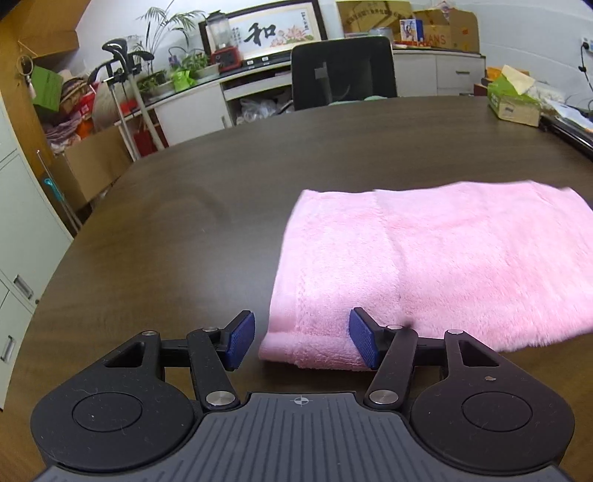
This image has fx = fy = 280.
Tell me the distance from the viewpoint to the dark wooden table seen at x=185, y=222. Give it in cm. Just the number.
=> 29.3
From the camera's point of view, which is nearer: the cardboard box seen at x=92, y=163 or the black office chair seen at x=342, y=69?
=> black office chair
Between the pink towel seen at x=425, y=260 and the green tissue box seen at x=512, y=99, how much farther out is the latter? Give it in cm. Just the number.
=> 18.8
